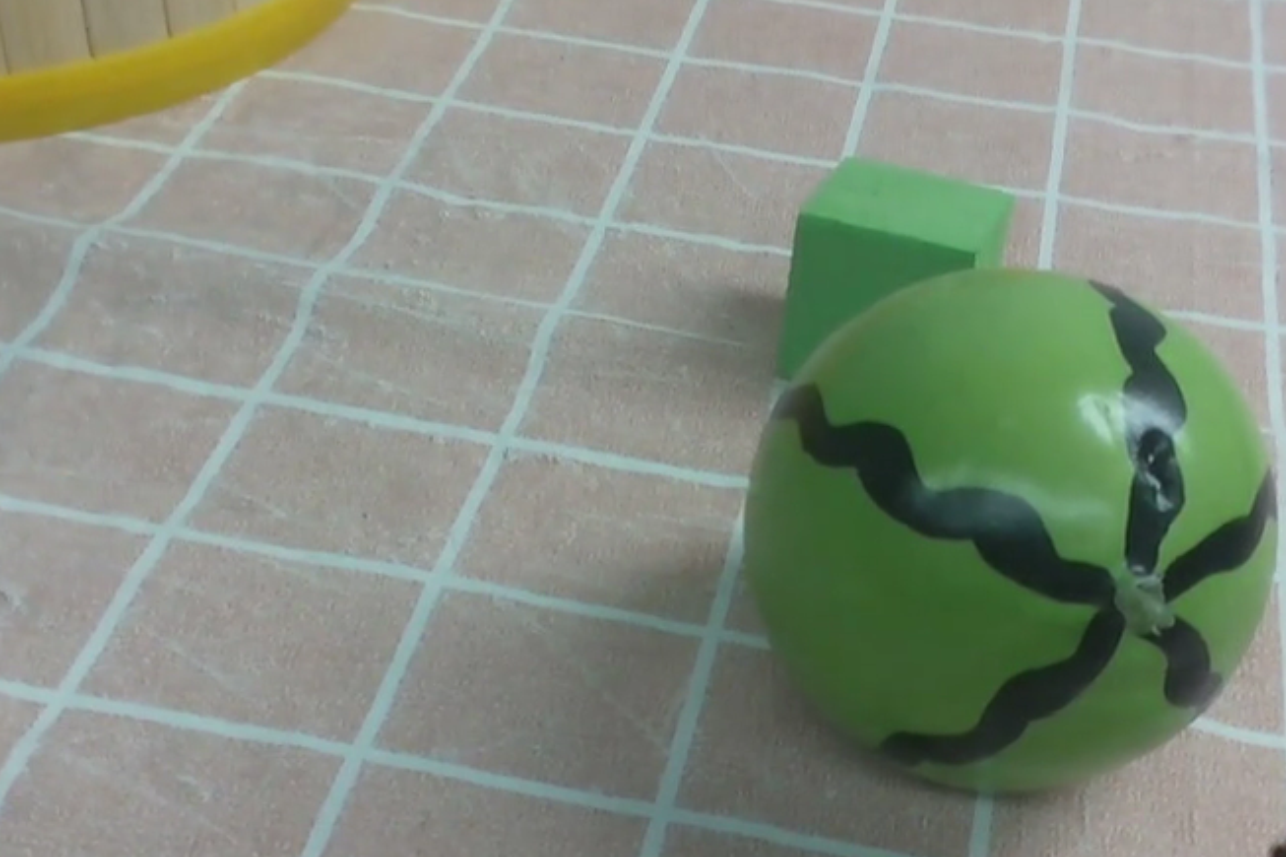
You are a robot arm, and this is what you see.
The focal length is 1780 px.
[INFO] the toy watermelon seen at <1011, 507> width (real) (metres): 0.073
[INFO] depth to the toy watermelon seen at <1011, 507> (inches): 9.1
